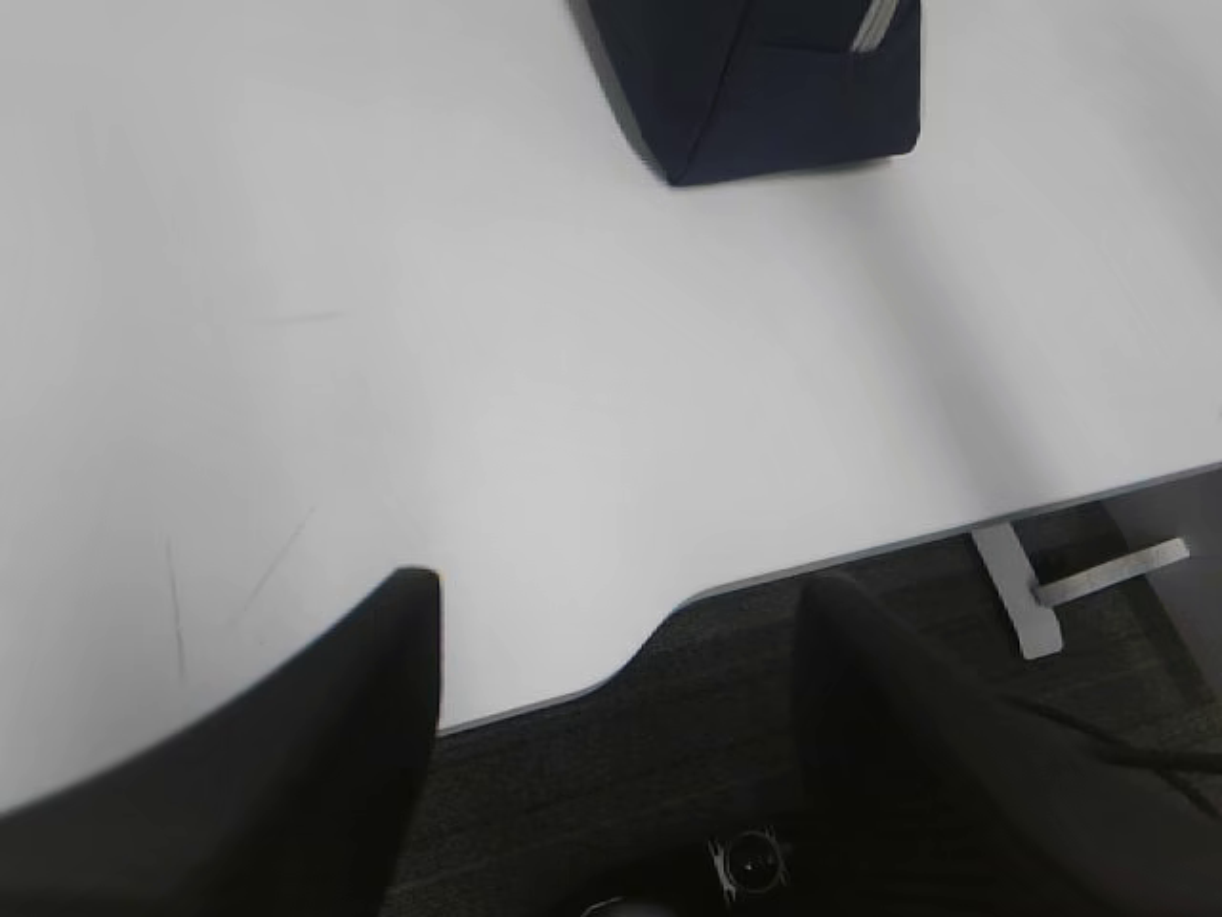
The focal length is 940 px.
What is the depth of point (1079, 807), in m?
0.07
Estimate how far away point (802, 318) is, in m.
0.44
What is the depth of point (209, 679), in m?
0.33
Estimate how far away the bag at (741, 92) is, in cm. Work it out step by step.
True size ~ 14.2 cm
Endpoints: (625, 92), (919, 92)
Size in pixels = 919 - 625 = 294 px
Depth = focal length * true size / size in pixels = 940 * 14.2 / 294 = 45.4 cm
